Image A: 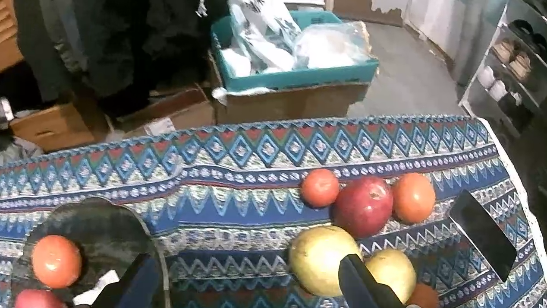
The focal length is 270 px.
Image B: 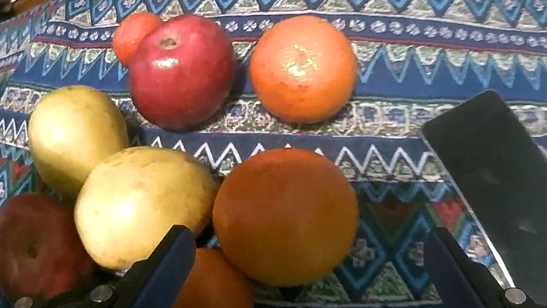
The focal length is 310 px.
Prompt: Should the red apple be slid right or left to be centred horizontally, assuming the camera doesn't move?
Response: right

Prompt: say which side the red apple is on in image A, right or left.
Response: right

